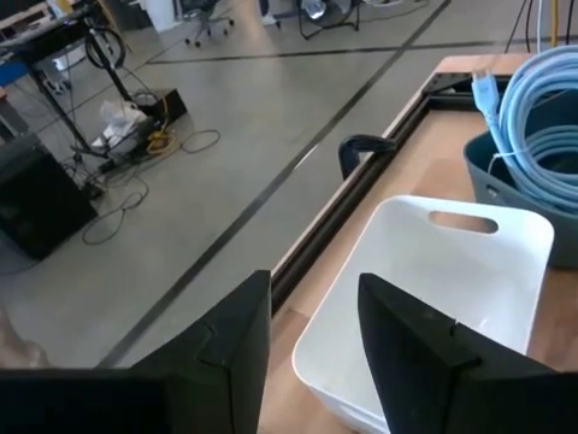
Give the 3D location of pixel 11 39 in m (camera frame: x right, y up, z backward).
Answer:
(-1.770, 1.132, -2.424)

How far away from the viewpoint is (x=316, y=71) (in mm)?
3104

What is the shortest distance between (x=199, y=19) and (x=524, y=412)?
18.642ft

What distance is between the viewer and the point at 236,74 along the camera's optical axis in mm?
3598

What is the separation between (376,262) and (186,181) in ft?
7.332

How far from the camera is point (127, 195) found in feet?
8.367

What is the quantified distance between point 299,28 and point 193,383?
14.271ft

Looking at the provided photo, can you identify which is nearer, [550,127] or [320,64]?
[550,127]

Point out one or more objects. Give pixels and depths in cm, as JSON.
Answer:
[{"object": "white bin", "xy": [456, 277], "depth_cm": 37.3}]

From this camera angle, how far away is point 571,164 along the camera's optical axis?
1.357 feet

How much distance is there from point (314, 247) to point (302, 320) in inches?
3.47

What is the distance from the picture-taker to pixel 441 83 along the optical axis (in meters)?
0.613

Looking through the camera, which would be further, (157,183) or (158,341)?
(157,183)

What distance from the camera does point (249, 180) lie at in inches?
88.56

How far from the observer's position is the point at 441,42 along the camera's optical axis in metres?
2.815

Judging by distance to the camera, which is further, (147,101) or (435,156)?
(147,101)

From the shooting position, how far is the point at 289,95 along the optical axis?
2917mm

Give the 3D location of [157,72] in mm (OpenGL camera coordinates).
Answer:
(-1478, 1609, -4324)
